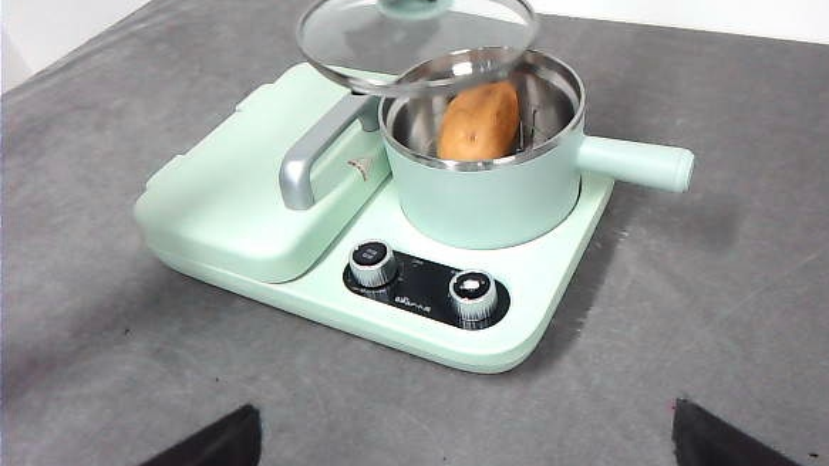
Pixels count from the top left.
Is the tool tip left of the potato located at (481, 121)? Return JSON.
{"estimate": true}
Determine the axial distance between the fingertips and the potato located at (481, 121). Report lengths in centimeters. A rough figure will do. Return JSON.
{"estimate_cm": 37}
